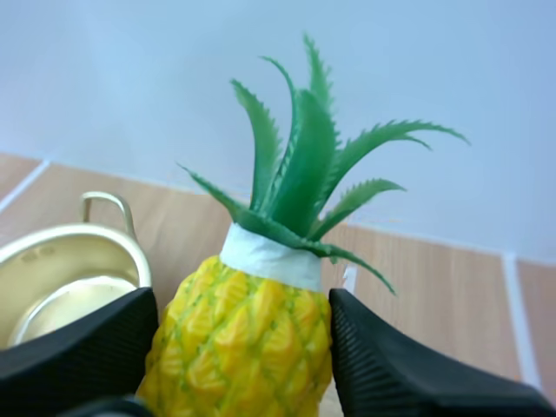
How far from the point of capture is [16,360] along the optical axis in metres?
0.066

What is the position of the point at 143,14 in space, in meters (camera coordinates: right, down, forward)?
(-0.111, -0.161, 0.271)

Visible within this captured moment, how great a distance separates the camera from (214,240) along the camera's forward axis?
1.300 ft

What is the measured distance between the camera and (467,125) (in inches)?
10.35

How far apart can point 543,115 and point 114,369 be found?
299mm

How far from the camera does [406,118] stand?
0.275 metres

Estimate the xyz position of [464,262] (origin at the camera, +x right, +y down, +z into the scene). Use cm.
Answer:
(20.3, 5.6, 36.9)

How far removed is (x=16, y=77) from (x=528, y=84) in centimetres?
49.4

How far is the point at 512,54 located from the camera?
0.214 m

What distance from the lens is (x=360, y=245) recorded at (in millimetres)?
387

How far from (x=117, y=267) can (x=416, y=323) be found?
0.302m

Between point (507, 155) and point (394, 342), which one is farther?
point (507, 155)

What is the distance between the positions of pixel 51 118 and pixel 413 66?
420 mm

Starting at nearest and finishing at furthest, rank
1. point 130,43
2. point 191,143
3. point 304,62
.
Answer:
1. point 304,62
2. point 130,43
3. point 191,143

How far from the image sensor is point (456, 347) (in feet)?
1.018

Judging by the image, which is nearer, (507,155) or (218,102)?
(507,155)

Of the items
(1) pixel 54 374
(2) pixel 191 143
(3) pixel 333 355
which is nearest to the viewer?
(1) pixel 54 374

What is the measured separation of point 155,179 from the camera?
1.498 ft

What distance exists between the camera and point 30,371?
0.063 metres

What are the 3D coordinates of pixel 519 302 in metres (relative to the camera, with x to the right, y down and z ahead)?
(0.242, 0.092, 0.337)

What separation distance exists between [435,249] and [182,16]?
0.342m

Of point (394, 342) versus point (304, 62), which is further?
point (304, 62)

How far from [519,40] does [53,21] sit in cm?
37.4
